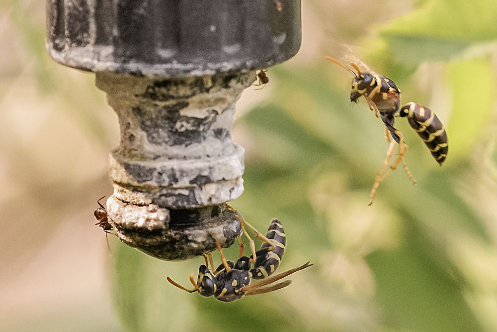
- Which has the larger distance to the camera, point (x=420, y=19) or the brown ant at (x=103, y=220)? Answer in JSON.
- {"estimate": "point (x=420, y=19)"}
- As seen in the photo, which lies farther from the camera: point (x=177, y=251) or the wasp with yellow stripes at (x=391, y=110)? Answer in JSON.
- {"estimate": "wasp with yellow stripes at (x=391, y=110)"}
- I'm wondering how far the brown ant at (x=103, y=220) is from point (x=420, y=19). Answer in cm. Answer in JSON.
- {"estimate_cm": 6.3}
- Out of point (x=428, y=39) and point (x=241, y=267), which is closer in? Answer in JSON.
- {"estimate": "point (x=241, y=267)"}
